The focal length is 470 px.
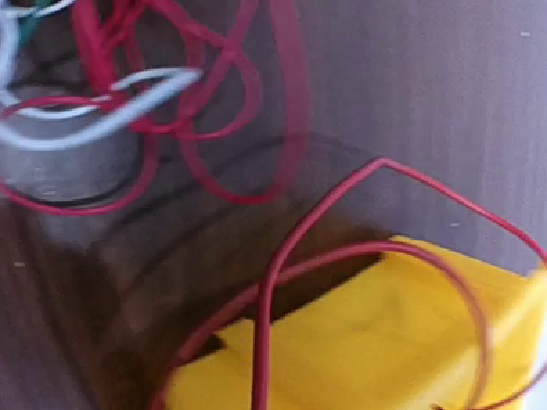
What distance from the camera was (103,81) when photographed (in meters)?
0.124

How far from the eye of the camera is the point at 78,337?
0.136 meters

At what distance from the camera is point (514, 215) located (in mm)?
330

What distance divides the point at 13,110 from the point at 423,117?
184 mm

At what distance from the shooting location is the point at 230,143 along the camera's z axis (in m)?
0.156

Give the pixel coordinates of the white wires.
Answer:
(86, 136)

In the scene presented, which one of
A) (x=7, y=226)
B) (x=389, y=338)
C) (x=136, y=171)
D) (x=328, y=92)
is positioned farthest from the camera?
(x=328, y=92)

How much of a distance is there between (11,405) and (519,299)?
18.5cm

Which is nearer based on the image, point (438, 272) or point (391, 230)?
point (438, 272)

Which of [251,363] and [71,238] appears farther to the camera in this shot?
[251,363]

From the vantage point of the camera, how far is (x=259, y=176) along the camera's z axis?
0.167 meters

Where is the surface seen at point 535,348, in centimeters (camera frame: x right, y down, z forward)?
(12.8, 7.0, 19.8)

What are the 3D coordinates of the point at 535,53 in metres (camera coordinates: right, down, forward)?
(0.199, -0.112, 0.306)

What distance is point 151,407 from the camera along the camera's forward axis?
0.523 ft

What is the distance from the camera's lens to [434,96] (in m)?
0.226

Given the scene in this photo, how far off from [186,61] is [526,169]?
0.968 ft

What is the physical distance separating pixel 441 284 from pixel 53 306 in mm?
148

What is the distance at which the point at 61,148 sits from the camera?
121mm
